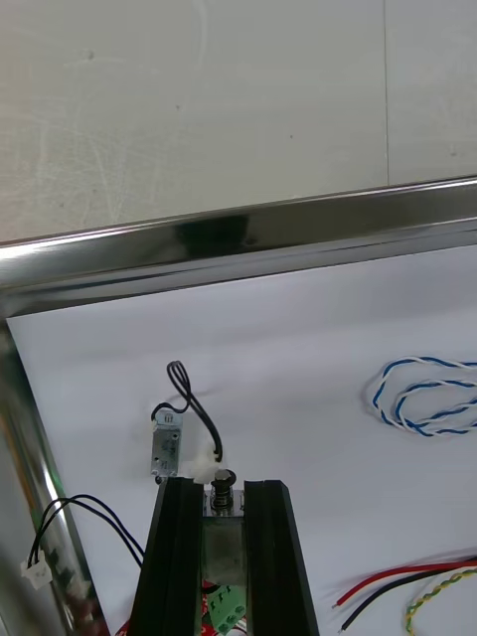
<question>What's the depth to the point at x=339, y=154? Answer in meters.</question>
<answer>That's 0.13 meters.</answer>
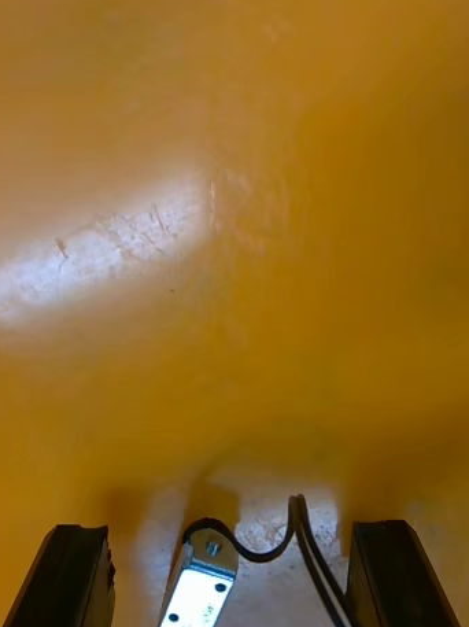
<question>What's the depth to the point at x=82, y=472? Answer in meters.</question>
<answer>That's 0.11 meters.</answer>
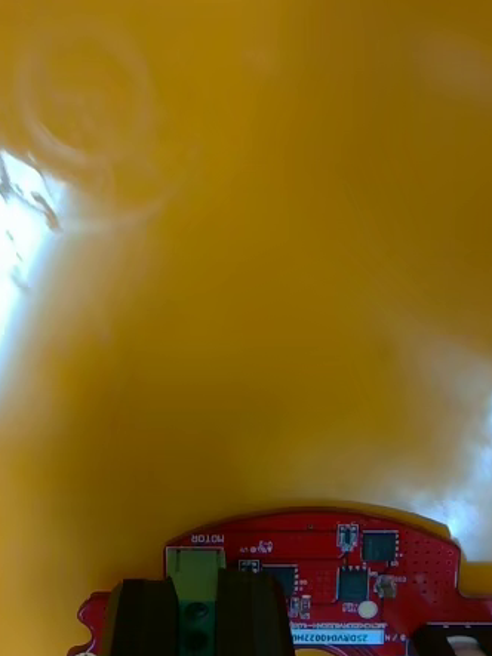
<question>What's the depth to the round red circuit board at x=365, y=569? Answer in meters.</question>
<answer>That's 0.11 meters.</answer>
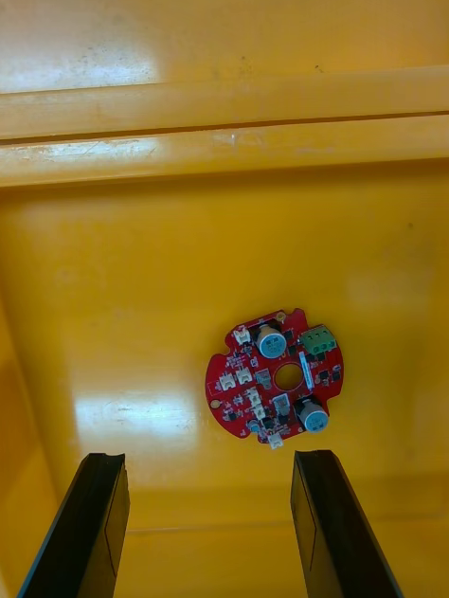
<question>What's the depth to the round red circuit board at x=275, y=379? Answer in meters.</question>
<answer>That's 0.24 meters.</answer>
